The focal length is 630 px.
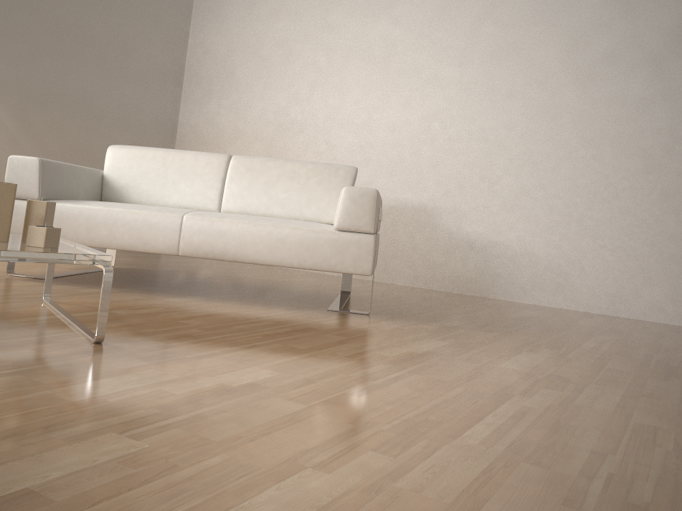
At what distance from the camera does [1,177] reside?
174 inches

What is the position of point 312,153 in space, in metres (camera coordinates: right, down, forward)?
(-0.23, -0.83, 5.07)

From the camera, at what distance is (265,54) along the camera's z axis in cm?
531

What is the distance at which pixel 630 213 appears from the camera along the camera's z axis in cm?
391

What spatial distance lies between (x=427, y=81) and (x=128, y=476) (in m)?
4.03

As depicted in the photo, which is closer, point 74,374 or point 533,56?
point 74,374

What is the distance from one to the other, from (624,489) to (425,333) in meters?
1.46

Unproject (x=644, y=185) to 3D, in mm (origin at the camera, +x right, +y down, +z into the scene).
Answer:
(1882, -434, 3864)

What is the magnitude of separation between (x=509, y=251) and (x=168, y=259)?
2.53m

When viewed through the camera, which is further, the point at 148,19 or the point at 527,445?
the point at 148,19

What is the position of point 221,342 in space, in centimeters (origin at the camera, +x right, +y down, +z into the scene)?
(-38, 27, 204)

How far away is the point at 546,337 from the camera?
2814mm

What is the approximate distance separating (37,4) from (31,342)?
3613mm

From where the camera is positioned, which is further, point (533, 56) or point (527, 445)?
point (533, 56)

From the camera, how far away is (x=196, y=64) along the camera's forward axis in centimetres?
571

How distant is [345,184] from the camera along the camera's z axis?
3.46 meters

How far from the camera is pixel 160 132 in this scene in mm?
5638

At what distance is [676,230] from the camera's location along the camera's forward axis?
3.79 metres

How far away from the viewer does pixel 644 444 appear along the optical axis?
1429 mm

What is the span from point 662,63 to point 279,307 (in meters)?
2.84

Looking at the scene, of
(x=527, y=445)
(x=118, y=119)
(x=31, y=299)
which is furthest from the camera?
(x=118, y=119)

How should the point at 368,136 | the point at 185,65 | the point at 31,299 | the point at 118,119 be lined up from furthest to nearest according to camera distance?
the point at 185,65 → the point at 118,119 → the point at 368,136 → the point at 31,299

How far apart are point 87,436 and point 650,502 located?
0.96 m
